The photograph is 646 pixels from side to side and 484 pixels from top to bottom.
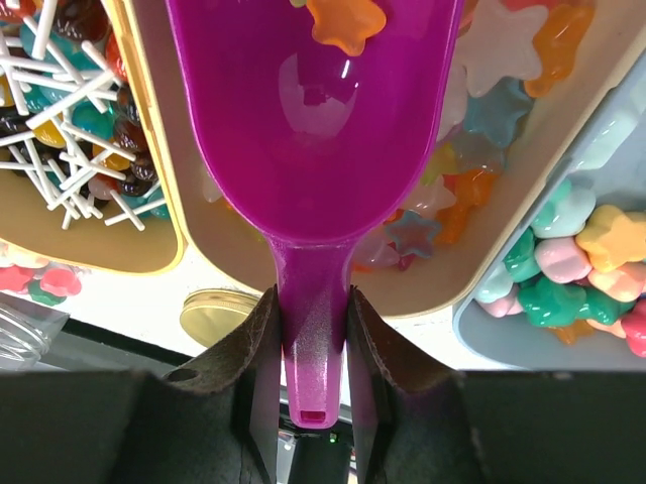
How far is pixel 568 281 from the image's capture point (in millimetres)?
148

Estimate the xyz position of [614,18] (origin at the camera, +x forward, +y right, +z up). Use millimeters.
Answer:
(76, 57, 43)

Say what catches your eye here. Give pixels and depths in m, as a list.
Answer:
- scoop [313,121]: 0.105 m

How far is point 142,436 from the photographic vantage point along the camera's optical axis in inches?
1.39

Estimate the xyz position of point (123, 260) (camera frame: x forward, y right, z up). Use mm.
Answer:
(171, -86, -8)

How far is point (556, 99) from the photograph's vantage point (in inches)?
3.55

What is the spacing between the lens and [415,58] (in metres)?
0.091

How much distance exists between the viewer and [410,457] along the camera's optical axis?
54 millimetres

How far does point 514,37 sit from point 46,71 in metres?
0.135

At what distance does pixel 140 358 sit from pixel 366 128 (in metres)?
0.367

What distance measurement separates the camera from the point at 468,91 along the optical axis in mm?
101

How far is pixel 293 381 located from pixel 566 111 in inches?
4.45

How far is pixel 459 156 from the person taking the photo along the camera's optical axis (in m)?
0.122

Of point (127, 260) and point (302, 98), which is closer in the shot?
point (302, 98)

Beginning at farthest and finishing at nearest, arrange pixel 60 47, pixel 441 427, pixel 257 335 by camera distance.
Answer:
1. pixel 60 47
2. pixel 257 335
3. pixel 441 427

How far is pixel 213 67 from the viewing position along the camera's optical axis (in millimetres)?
95

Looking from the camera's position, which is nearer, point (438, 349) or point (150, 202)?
point (150, 202)

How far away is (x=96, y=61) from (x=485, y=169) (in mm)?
116
